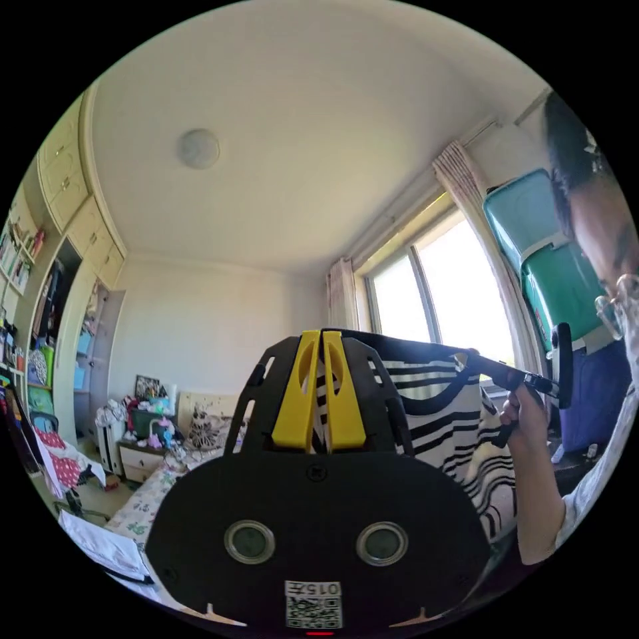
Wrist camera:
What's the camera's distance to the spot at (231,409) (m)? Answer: Looks like 2.09 m.
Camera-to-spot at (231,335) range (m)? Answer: The depth is 2.49 m.
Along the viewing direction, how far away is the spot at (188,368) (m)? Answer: It's about 2.09 m away.
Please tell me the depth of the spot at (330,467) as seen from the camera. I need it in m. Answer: It's roughly 0.05 m from the lens.
